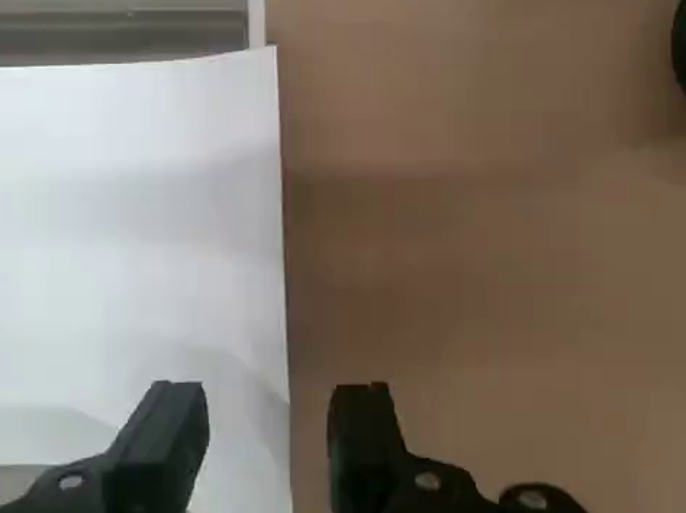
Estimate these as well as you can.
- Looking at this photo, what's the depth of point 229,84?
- 238 mm
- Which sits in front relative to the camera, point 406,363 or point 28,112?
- Point 28,112
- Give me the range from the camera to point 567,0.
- 238 mm
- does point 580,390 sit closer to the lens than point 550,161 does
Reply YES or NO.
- NO
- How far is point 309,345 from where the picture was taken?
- 288 mm
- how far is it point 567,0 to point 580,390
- 193 mm
